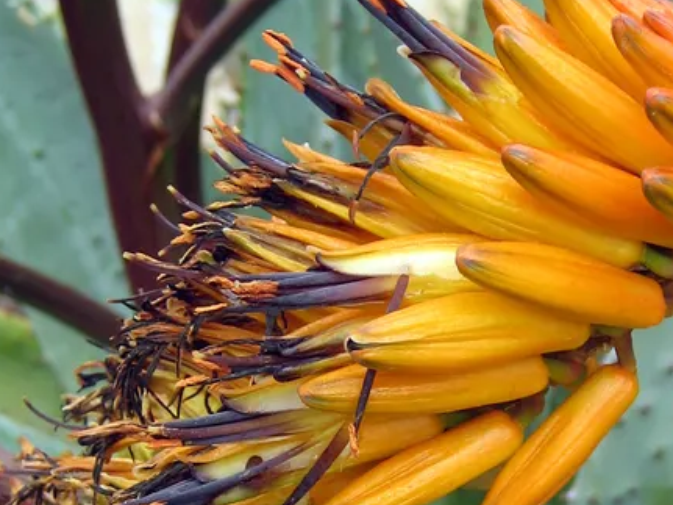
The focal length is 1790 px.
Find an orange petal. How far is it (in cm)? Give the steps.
Pixel: (498, 202)
Opposite edges: (392, 161), (639, 255)
Apparent size = √((639 − 392)² + (255 − 161)²) = 264 px
True size ≈ 3.8 cm
Depth = focal length × true size / apparent size = 1790 × 3.8 / 264 = 25.8 cm
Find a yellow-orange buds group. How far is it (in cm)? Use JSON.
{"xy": [425, 305], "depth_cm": 25.4}
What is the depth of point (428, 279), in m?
0.26
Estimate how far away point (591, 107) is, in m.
0.25
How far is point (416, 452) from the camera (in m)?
0.26
